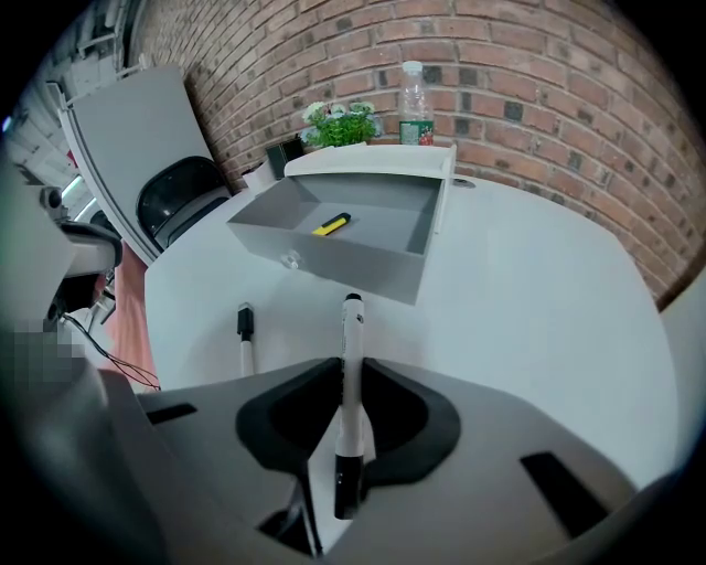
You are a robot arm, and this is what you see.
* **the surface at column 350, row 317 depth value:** 13 centimetres
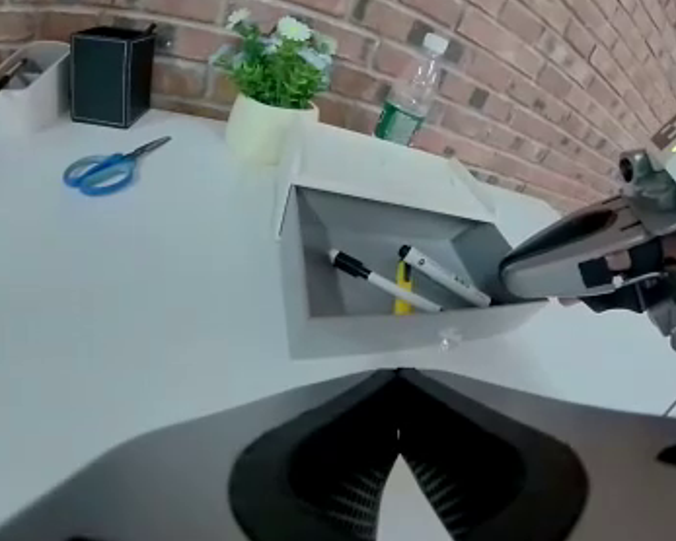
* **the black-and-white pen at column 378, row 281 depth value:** 26 centimetres
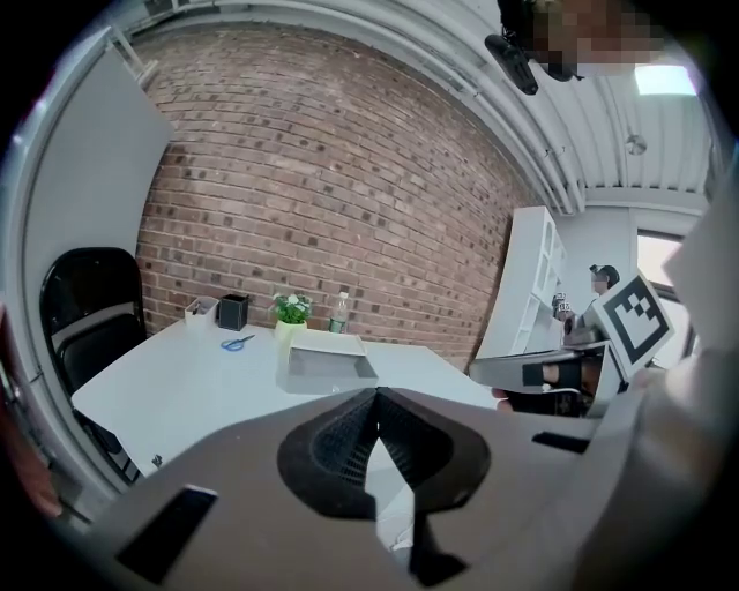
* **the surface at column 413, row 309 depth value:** 97 centimetres
